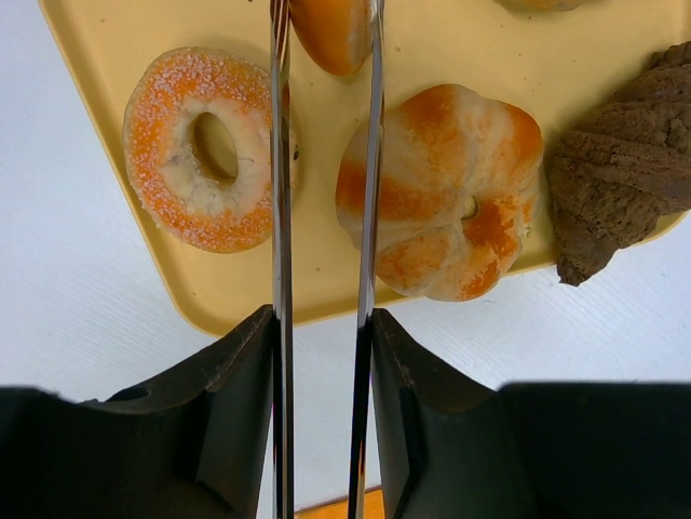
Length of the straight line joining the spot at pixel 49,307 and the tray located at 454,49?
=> 27.7 cm
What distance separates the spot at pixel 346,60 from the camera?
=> 17.5 cm
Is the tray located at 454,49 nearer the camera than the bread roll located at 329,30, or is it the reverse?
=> the bread roll
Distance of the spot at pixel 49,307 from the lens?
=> 25.9 cm
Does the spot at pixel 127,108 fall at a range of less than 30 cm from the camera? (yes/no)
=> yes
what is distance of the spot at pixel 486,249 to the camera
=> 22.2 cm
